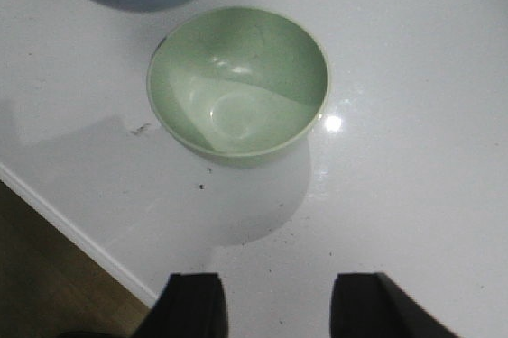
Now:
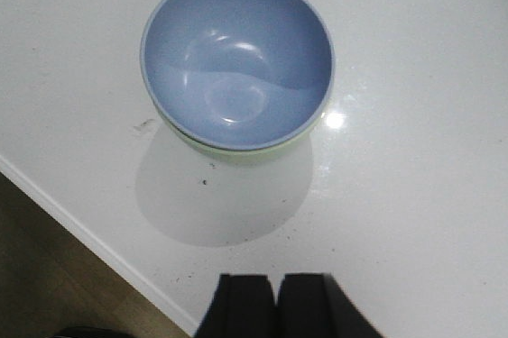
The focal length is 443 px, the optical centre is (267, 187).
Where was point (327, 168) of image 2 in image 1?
[324, 172]
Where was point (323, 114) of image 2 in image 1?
[320, 117]
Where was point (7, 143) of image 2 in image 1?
[5, 148]
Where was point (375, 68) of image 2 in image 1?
[372, 72]
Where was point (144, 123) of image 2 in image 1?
[141, 128]
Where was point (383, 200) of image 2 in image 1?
[380, 204]
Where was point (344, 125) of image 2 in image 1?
[341, 129]
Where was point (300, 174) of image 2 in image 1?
[297, 178]
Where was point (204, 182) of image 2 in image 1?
[201, 187]
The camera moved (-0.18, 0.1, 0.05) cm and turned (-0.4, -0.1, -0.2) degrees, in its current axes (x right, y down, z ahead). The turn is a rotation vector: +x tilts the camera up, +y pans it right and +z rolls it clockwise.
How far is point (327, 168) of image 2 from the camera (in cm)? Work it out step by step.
Same point in image 1: (324, 172)
Lens distortion: small
With the camera's turn undone = (324, 172) rotated by (0.4, 0.1, 0.2) degrees = (325, 169)
Disparity in x = 325 - 327 = -2 px, too small to triangulate
Depth: about 35.9 cm
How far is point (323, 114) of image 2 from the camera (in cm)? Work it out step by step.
Same point in image 1: (320, 117)
Lens distortion: small
With the camera's turn undone = (320, 117) rotated by (0.4, 0.1, 0.2) degrees = (321, 114)
Disparity in x = 321 - 323 = -2 px, too small to triangulate
Depth: about 37.9 cm
